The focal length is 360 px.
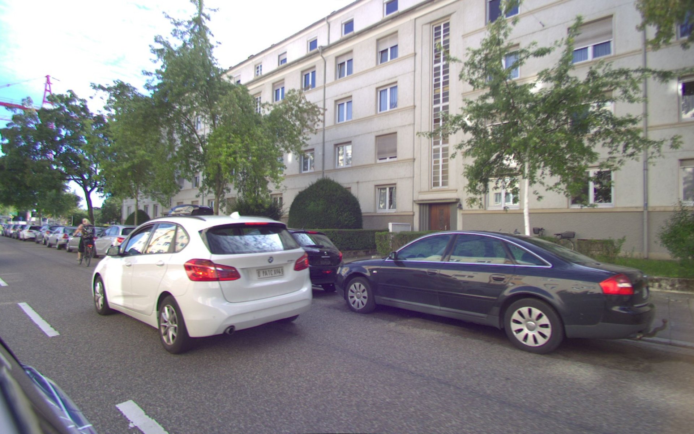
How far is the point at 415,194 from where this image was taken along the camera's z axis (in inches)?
812

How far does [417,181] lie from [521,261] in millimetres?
16444

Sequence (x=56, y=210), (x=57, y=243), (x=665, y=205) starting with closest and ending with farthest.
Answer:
(x=665, y=205), (x=57, y=243), (x=56, y=210)

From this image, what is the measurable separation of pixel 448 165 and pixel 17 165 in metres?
34.5

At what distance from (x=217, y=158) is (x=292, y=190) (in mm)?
11894

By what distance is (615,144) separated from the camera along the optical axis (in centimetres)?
922

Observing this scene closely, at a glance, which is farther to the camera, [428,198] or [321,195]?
[428,198]

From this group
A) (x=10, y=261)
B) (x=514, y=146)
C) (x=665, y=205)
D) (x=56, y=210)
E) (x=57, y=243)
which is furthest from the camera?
(x=56, y=210)

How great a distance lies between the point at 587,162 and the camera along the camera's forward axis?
7996 millimetres

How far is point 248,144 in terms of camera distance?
16.2m

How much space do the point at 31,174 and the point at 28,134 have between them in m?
3.23

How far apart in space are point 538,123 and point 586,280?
688 cm

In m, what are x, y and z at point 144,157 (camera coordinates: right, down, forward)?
(-13.99, -3.99, 25.60)

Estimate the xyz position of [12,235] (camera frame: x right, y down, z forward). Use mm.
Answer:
(-33795, 1976, 36997)

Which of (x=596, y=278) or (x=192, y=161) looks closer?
(x=596, y=278)

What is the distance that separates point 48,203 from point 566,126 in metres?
56.9

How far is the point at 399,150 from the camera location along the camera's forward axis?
69.7 feet

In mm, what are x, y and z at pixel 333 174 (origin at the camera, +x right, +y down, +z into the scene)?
(-560, -2732, 24785)

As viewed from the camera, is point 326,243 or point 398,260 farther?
point 398,260

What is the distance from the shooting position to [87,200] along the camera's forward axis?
35.7 metres

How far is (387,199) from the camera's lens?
2200cm

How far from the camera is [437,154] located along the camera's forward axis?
71.8 feet

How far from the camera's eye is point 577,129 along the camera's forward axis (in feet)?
30.6
